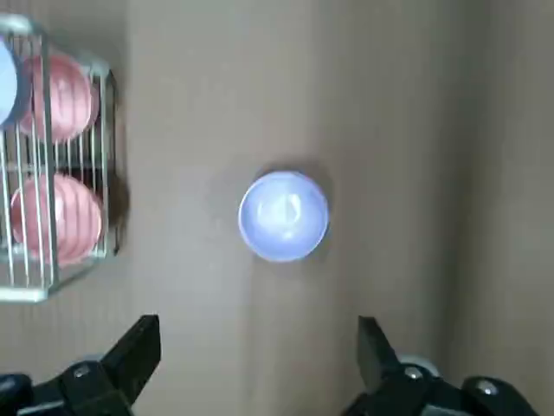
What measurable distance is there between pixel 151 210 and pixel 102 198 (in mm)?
79

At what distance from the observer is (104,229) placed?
0.518 metres

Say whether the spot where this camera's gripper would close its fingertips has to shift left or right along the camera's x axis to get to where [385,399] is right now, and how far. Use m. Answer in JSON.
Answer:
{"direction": "right", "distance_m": 0.034}

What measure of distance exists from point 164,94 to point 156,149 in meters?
0.089

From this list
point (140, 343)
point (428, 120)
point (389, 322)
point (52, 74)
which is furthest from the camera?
point (389, 322)

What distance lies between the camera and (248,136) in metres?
0.541

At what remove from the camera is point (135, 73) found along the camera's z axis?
525 millimetres

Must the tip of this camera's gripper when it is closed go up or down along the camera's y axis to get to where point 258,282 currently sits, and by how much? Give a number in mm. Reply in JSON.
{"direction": "down", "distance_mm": 70}

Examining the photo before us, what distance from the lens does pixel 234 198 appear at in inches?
21.90

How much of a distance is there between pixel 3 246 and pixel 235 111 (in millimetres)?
416

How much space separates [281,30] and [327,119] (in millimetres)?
152

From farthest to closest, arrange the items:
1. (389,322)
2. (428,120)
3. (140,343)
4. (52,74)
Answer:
(389,322) > (428,120) > (52,74) > (140,343)

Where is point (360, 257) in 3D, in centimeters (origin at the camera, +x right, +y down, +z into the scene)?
(14.0, 7.7, 57.3)

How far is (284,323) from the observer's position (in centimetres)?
59.0

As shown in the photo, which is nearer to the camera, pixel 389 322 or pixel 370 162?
pixel 370 162

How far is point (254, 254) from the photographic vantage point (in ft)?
1.874

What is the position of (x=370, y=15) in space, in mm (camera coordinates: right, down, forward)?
(141, -304, 513)

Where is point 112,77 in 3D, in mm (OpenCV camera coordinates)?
(-262, -213, 525)

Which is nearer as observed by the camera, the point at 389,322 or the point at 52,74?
the point at 52,74

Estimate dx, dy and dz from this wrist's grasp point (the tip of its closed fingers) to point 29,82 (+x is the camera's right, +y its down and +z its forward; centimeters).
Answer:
(-26.6, -19.4, 21.1)

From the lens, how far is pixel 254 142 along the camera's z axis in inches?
21.36

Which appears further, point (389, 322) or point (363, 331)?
point (389, 322)

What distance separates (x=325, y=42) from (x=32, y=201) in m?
0.485

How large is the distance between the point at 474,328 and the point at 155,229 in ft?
1.923

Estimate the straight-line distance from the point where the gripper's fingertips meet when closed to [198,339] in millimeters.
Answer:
488

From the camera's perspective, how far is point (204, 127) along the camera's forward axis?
1.768 ft

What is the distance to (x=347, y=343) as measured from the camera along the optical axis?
0.596m
